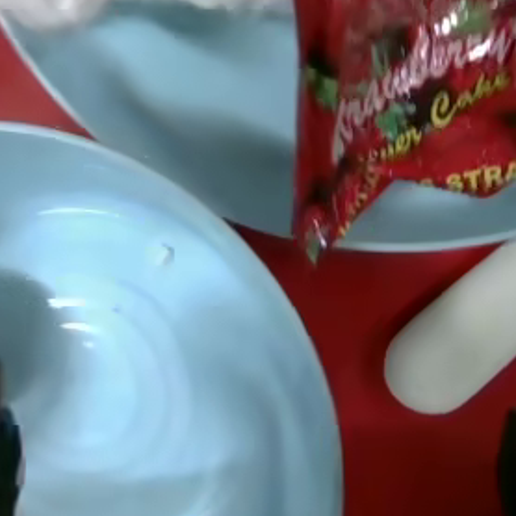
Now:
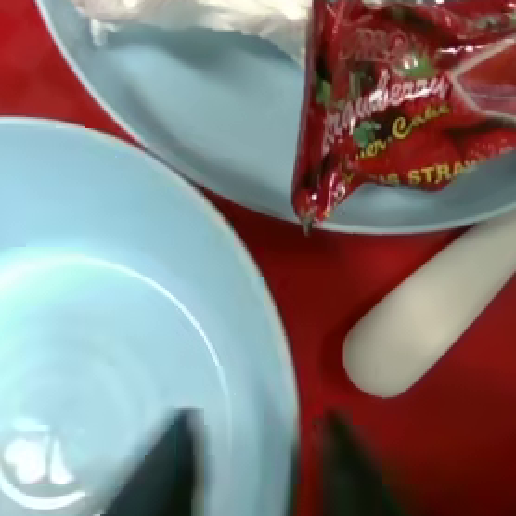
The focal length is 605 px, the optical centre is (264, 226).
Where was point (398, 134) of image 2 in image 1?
[437, 120]
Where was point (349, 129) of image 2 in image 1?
[375, 115]
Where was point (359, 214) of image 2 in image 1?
[389, 220]
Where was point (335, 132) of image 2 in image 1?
[354, 124]
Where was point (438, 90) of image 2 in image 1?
[497, 49]
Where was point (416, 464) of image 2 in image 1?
[471, 487]
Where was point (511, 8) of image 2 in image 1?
out of view
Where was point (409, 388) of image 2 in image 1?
[462, 405]
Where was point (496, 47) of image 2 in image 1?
out of view
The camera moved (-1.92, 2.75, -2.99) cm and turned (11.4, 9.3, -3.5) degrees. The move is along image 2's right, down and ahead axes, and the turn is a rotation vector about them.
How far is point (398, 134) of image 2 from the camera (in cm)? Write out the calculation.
Match in image 1: (437, 120)
Lens distortion: small
Corrected for the turn = (437, 120) rotated by (-11.4, -9.3, 3.5) degrees = (335, 250)
Disparity in y = 250 − 134 = 116 px
Pixels from centre = 250 − 226 = 24 px
Depth = (focal length × move down − pixels from centre × move ahead) ÷ disparity = (605 × 2.75 − 24 × (-2.99)) ÷ 116 = (1663.75 − (-71.76)) ÷ 116 = 1735.51 ÷ 116 = 15.0 cm
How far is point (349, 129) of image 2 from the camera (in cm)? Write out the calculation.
Match in image 1: (375, 115)
Lens distortion: small
Corrected for the turn = (375, 115) rotated by (-11.4, -9.3, 3.5) degrees = (277, 241)
Disparity in y = 241 − 129 = 112 px
Pixels from centre = 241 − 226 = 15 px
Depth = (focal length × move down − pixels from centre × move ahead) ÷ disparity = (605 × 2.75 − 15 × (-2.99)) ÷ 112 = (1663.75 − (-44.85)) ÷ 112 = 1708.6 ÷ 112 = 15.3 cm
